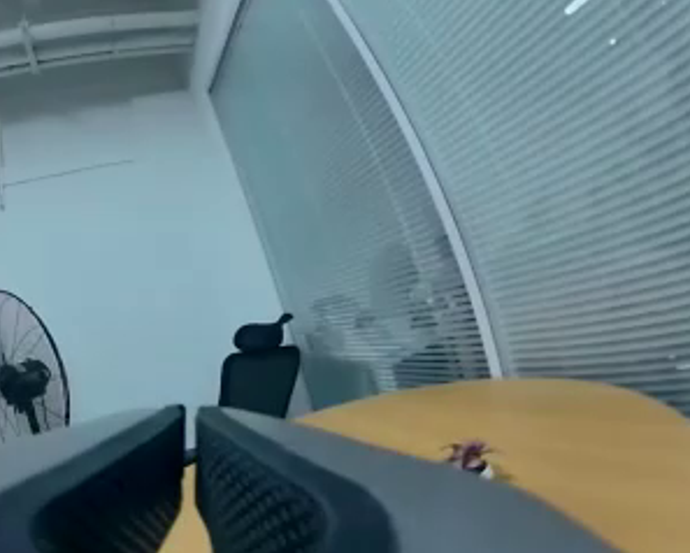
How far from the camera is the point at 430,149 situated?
921 mm

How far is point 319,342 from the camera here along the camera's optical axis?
5.377 feet

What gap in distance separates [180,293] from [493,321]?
1.481m

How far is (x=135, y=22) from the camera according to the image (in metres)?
1.387

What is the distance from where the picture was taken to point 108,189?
5.311ft

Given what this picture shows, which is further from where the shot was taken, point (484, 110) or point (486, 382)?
point (486, 382)

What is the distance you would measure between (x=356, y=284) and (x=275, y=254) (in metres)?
0.588

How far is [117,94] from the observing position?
1746 millimetres

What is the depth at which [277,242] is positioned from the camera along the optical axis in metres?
1.713

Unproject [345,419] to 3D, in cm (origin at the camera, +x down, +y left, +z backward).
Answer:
(38.3, -1.5, -96.2)

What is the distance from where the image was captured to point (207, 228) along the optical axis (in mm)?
1877

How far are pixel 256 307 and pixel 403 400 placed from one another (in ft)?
3.739

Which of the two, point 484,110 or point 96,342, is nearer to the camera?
point 484,110

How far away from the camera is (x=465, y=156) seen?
0.858 metres

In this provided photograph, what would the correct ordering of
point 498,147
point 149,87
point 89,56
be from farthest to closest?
point 149,87 > point 89,56 > point 498,147

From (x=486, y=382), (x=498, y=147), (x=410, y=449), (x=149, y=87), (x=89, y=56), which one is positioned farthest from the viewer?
(x=149, y=87)

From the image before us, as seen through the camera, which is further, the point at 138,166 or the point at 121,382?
the point at 138,166

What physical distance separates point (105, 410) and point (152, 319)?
0.546 meters

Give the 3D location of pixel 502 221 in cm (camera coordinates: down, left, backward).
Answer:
(-11.6, -36.7, -84.1)

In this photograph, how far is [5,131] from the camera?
131.5cm

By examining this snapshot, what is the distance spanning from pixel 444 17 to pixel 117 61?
223.8cm

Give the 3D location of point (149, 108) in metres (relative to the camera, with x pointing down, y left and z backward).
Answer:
(-1.098, 1.184, -1.837)

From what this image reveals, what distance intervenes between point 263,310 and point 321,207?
811mm
